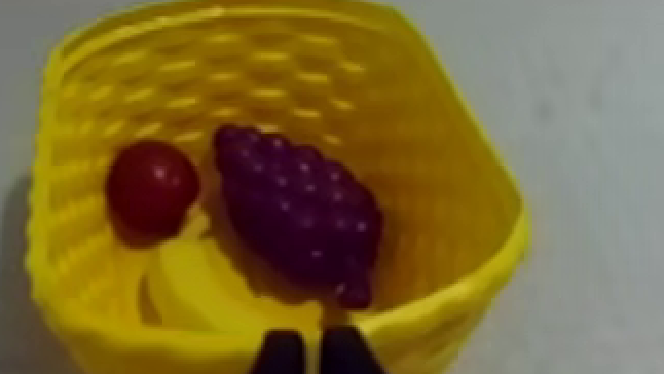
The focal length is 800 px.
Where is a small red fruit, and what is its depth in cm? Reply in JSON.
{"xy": [153, 177], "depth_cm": 41.9}
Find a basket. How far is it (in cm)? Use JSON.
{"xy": [311, 64], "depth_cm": 44.6}
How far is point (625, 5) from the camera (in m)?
0.639
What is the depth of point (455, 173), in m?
0.356
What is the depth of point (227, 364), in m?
0.253
